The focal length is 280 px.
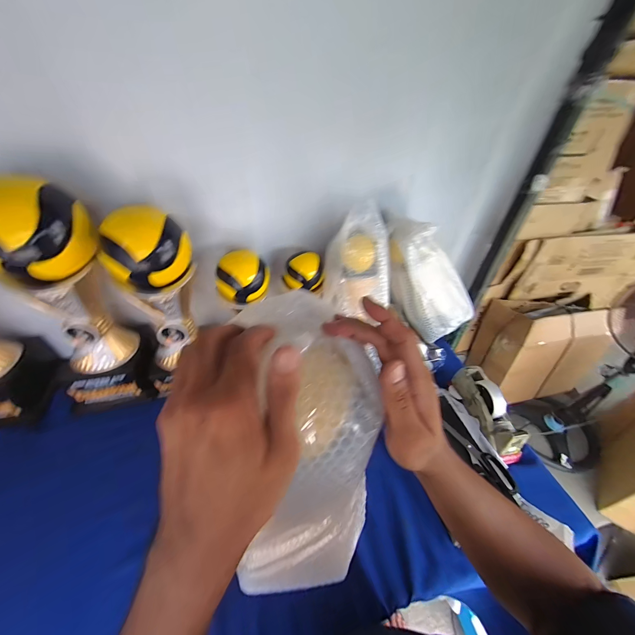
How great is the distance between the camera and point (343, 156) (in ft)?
2.81

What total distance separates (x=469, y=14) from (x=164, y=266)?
88.2 cm

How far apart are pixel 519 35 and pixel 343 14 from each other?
0.42 metres

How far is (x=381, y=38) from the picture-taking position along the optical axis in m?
0.72

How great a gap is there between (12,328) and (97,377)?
282mm

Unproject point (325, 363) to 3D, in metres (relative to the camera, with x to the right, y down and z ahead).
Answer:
(0.007, 0.040, 0.241)

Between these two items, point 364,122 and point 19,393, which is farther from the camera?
point 364,122

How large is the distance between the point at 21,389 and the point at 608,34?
139.9 cm

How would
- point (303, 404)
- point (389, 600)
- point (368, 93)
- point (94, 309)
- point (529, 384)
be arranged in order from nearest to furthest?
point (303, 404) < point (389, 600) < point (94, 309) < point (368, 93) < point (529, 384)

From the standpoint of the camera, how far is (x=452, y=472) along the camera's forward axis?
27.2 centimetres

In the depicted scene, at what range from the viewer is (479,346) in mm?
1546

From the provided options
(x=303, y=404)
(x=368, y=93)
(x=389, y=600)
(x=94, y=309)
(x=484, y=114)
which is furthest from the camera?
(x=368, y=93)

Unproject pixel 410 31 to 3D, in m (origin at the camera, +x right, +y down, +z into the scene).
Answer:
(0.234, -0.716, 0.697)

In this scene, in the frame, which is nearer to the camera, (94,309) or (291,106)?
(94,309)

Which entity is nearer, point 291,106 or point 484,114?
point 484,114

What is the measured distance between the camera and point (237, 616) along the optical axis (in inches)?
17.45

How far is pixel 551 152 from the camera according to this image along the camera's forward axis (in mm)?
590

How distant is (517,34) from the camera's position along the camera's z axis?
1.937 feet

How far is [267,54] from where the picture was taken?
2.377 ft

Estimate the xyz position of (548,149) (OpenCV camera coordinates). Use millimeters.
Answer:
(492, -359, 595)

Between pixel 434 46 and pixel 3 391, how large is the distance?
4.341 ft

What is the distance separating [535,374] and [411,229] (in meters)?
1.58

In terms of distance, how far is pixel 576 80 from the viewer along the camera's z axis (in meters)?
0.54
